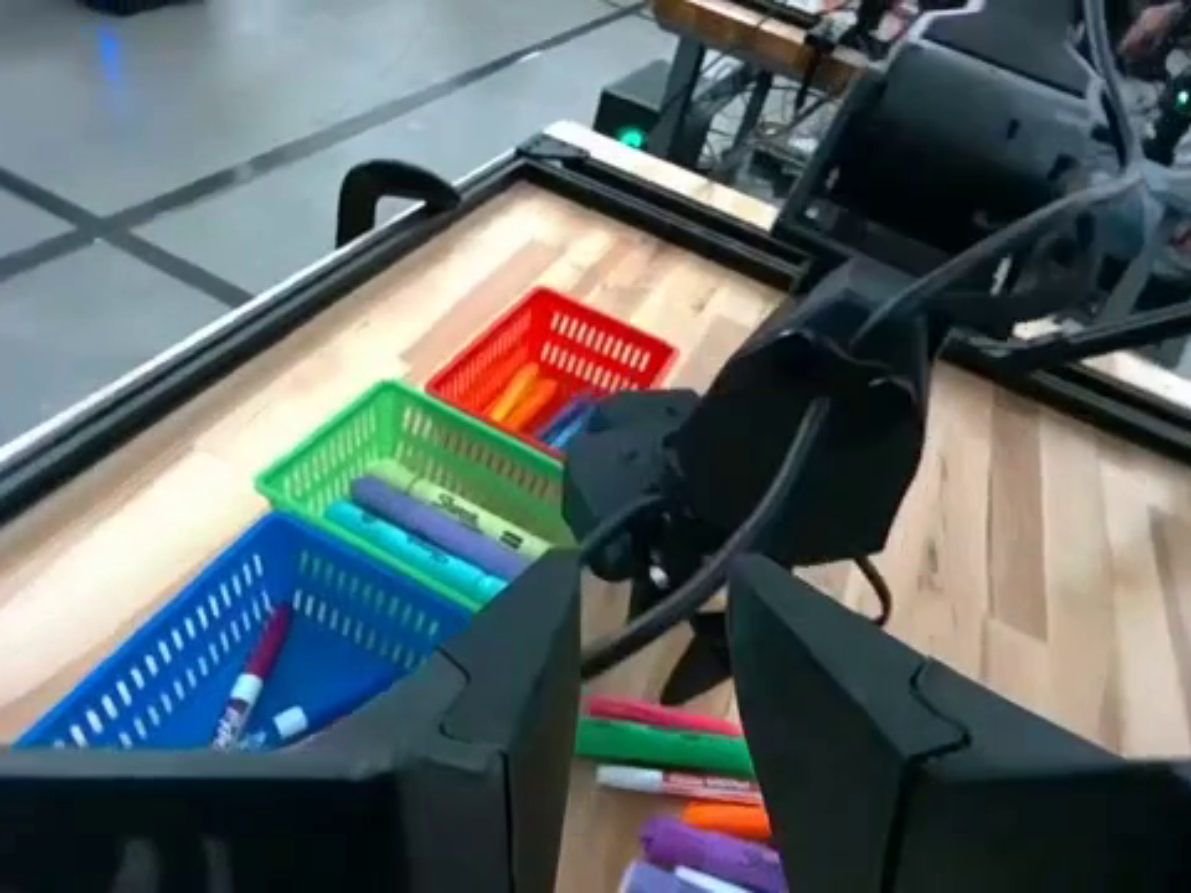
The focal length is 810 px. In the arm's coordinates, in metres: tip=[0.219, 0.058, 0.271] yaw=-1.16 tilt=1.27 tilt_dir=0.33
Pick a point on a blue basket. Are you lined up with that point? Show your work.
Blue basket: pixel (373, 621)
Going straight down, the gripper lands: below the image
Gap right in the image ≈ -0.062 m
Gap up in the image ≈ 0.176 m
Image right, in the arm's axes = (cos(yaw), sin(yaw)) = (cos(-1.16), sin(-1.16)) = (0.399, -0.917)
Image up, in the arm's axes = (-sin(yaw), cos(yaw)) = (0.917, 0.399)
Move = gap right × image right + gap up × image up = -0.062 × (0.399, -0.917) + 0.176 × (0.917, 0.399) = (0.137, 0.127) m
New position = tip + move = (0.219, 0.058) + (0.137, 0.127) = (0.356, 0.185) m
Length of the move = √(0.137² + 0.127²) = 0.187 m
Lined up (within 0.02 m)? 0.187 ≥ 0.02, so no
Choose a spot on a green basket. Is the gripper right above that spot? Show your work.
Green basket: pixel (400, 425)
Going straight down, the gripper lands: below the image
Gap right in the image ≈ -0.075 m
Gap up in the image ≈ 0.303 m
Image right, in the arm's axes = (cos(yaw), sin(yaw)) = (cos(-1.16), sin(-1.16)) = (0.399, -0.917)
Image up, in the arm's axes = (-sin(yaw), cos(yaw)) = (0.917, 0.399)
Move = gap right × image right + gap up × image up = -0.075 × (0.399, -0.917) + 0.303 × (0.917, 0.399) = (0.248, 0.190) m
New position = tip + move = (0.219, 0.058) + (0.248, 0.190) = (0.467, 0.248) m
Length of the move = √(0.248² + 0.190²) = 0.312 m
Lined up (within 0.02 m)? 0.312 ≥ 0.02, so no
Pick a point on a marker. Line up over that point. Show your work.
Marker: pixel (261, 658)
Going straight down, the gripper lands: below the image
Gap right in the image ≈ -0.106 m
Gap up in the image ≈ 0.154 m
Image right, in the arm's axes = (cos(yaw), sin(yaw)) = (cos(-1.16), sin(-1.16)) = (0.399, -0.917)
Image up, in the arm's axes = (-sin(yaw), cos(yaw)) = (0.917, 0.399)
Move = gap right × image right + gap up × image up = -0.106 × (0.399, -0.917) + 0.154 × (0.917, 0.399) = (0.099, 0.159) m
New position = tip + move = (0.219, 0.058) + (0.099, 0.159) = (0.318, 0.217) m
Length of the move = √(0.099² + 0.159²) = 0.187 m
Lined up already (within 0.02 m)? 0.187 ≥ 0.02, so no
